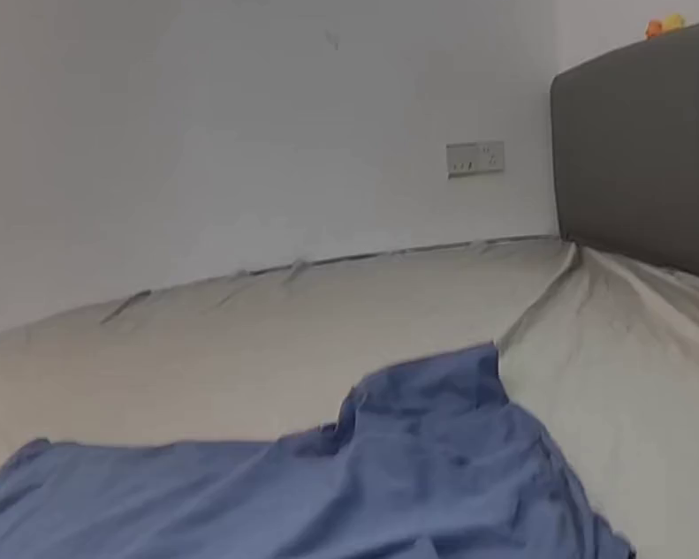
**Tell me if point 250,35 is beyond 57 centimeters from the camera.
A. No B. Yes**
B.

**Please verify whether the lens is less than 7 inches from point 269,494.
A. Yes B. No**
B.

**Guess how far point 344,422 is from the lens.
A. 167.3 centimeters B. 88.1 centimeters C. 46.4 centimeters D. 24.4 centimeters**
C.

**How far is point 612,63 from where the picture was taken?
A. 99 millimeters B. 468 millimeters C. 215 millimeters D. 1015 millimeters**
D.

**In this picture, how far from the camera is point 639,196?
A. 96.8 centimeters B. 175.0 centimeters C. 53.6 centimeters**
A.

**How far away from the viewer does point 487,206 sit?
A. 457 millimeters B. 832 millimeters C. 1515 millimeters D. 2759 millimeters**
C.

